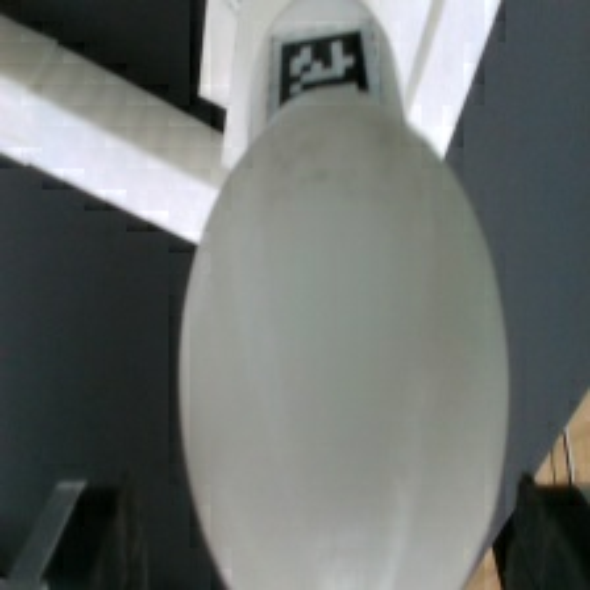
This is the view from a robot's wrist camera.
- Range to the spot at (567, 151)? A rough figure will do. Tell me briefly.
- 22cm, roughly.
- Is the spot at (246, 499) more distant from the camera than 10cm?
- no
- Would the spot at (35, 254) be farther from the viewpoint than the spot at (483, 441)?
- yes
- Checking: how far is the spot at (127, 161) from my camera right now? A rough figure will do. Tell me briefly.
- 18cm from the camera.
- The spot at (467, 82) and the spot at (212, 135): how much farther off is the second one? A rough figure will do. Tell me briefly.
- 4cm behind.
